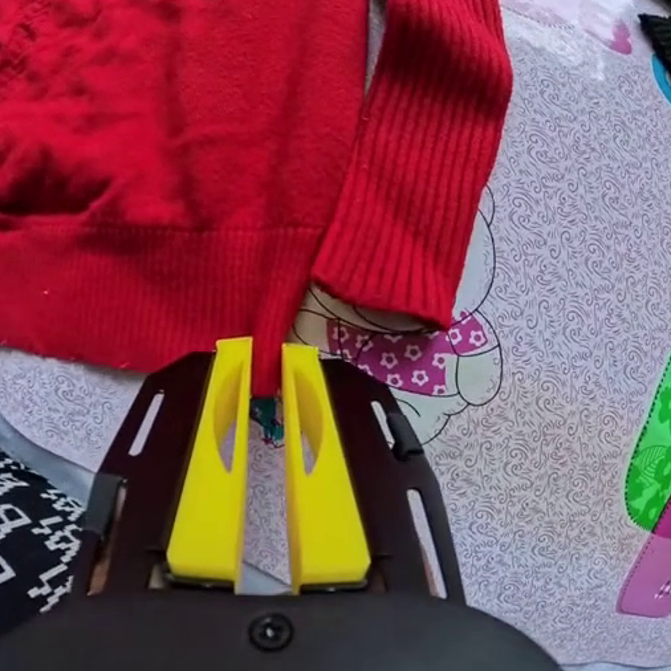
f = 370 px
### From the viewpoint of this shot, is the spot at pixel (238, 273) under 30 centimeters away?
yes

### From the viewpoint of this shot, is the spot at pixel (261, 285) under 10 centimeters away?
no

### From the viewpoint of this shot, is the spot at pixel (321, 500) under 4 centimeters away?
no

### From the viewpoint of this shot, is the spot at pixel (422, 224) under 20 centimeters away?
yes

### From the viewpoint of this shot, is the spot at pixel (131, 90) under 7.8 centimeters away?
no

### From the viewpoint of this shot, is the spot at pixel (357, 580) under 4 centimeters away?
no

